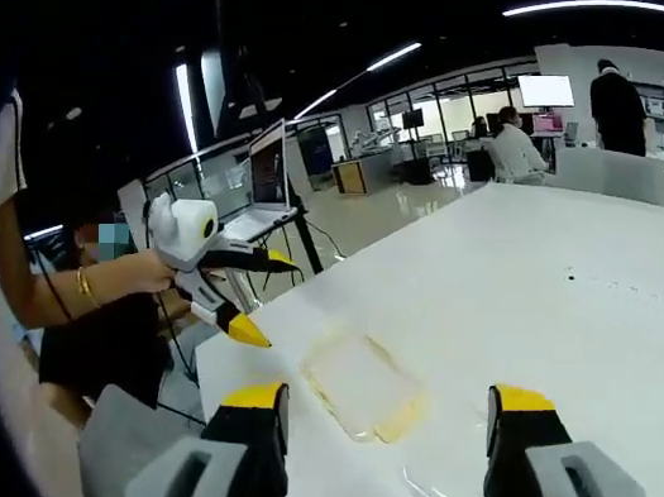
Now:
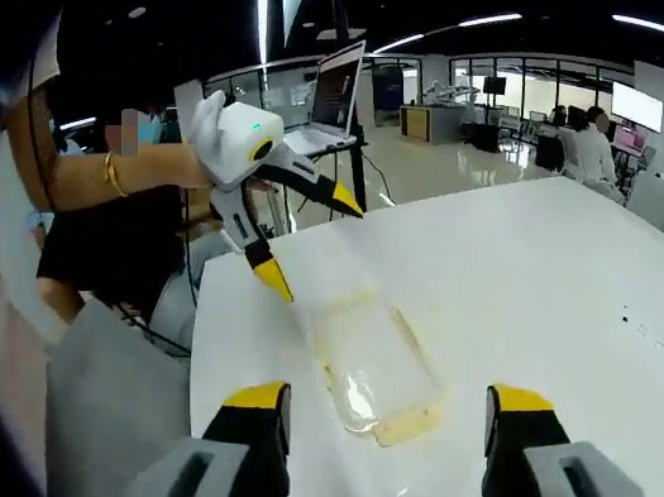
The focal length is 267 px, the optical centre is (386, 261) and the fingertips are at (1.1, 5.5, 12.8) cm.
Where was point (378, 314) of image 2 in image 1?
[354, 345]
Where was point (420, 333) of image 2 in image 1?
[392, 348]
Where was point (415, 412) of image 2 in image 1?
[403, 408]
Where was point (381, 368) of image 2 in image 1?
[366, 384]
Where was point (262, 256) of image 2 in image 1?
[230, 313]
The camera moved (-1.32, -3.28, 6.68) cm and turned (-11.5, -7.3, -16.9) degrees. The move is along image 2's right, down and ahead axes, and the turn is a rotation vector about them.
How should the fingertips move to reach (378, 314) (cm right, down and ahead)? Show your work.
Match in image 1: (354, 345)
Lens distortion: too large to triangulate
Depth ≈ 34.0 cm
Right of the camera ≈ -1.0 cm
Down from the camera ≈ 6.9 cm
From the fingertips = (right, down, depth) − fingertips = (-1.0, 6.9, 34.0) − (1.1, 5.5, 12.8) = (-2.1, 1.4, 21.2) cm
Between the fingers? no
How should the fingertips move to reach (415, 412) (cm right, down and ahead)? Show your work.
Match in image 1: (403, 408)
Lens distortion: large, but it has little effect on this depth
With the camera's turn undone = (403, 408) rotated by (11.5, 7.3, 16.9) degrees = (401, 349)
Shift in y = 349 − 412 = -63 px
Pixels from centre = 349 − 261 = 88 px
Depth = (focal length × move down − pixels from centre × move ahead) / shift = (267 × (-3.28) − 88 × 6.68) / (-63) = (-875.76 − 587.84) / (-63) = -1463.6 / (-63) = 23.2 cm
Right of the camera ≈ 2.9 cm
Down from the camera ≈ 14.9 cm
From the fingertips = (right, down, depth) − fingertips = (2.9, 14.9, 23.2) − (1.1, 5.5, 12.8) = (1.8, 9.4, 10.4) cm
Between the fingers? no
